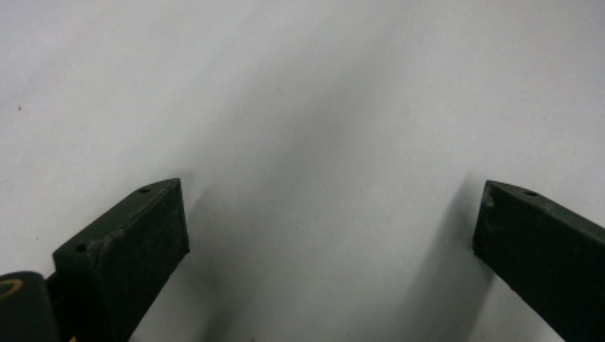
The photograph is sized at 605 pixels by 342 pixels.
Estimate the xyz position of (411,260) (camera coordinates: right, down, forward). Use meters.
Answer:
(0.033, 0.027, 0.095)

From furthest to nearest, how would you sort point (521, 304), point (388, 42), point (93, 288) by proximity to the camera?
point (388, 42)
point (521, 304)
point (93, 288)

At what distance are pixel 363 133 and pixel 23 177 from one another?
4.49 inches

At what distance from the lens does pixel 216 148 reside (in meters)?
0.104

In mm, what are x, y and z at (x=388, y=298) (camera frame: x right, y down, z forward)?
(26, 38, 92)

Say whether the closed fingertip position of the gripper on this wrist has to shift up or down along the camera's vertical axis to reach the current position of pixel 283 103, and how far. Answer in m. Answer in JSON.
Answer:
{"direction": "up", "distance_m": 0.031}

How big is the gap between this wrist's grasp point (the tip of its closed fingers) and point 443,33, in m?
0.072

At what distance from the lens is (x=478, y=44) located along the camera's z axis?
0.371ft

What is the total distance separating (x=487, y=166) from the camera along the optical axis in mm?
102

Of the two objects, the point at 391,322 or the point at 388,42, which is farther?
the point at 388,42

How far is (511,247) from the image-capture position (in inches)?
2.94

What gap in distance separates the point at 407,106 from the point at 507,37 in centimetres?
4.8

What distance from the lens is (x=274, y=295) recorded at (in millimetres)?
93

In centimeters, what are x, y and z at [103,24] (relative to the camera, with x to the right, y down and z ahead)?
(-7.5, -5.5, 11.6)

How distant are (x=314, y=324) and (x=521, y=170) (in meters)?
0.083

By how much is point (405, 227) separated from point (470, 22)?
8.2cm

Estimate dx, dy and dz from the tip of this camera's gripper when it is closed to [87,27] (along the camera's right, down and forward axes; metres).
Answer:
(-0.090, -0.062, 0.002)

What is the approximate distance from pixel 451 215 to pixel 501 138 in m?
0.033

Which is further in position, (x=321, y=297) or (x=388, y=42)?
(x=388, y=42)

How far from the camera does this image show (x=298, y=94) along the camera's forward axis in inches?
4.27

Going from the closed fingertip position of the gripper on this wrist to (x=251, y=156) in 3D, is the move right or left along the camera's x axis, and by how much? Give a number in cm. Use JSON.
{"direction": "left", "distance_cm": 2.6}

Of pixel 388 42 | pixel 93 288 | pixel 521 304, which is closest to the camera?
pixel 93 288

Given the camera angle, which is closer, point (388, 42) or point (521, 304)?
point (521, 304)

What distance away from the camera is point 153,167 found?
102mm

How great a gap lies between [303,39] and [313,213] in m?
0.064

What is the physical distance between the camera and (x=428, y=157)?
0.337ft

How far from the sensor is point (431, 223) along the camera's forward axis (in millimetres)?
98
